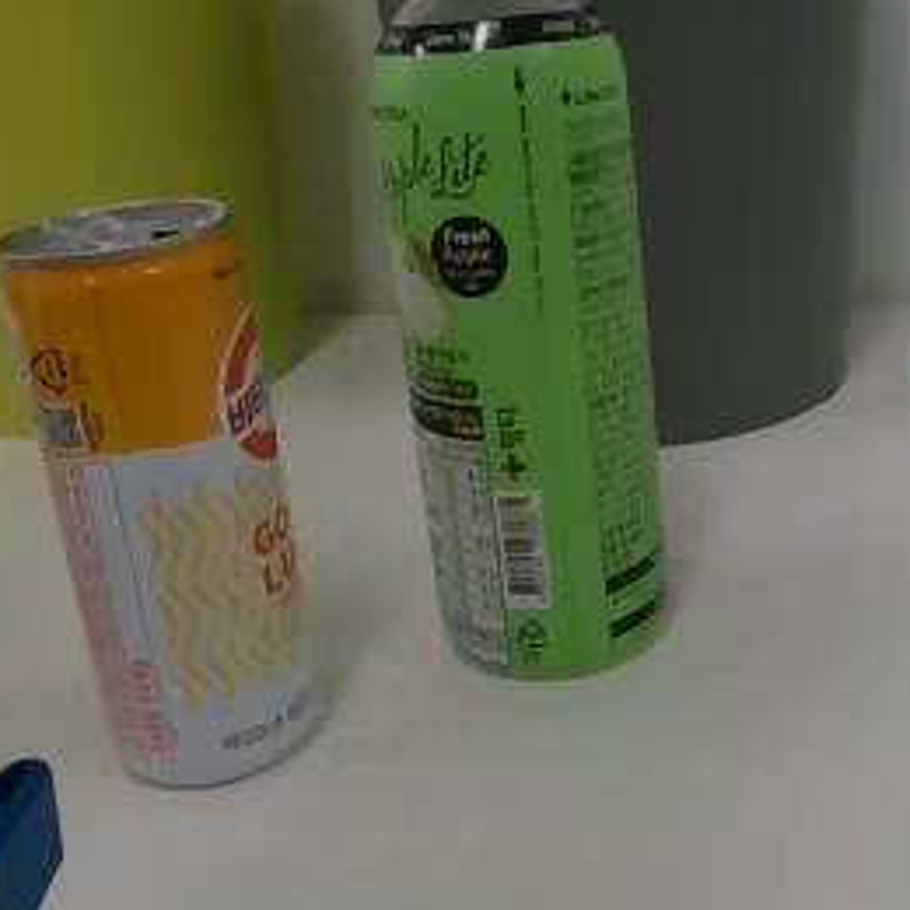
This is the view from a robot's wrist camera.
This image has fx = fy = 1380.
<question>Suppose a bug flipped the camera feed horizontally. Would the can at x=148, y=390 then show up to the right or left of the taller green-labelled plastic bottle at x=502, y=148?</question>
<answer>right</answer>
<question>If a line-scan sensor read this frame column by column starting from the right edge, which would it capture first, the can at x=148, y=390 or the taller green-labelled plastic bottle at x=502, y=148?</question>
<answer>the taller green-labelled plastic bottle</answer>
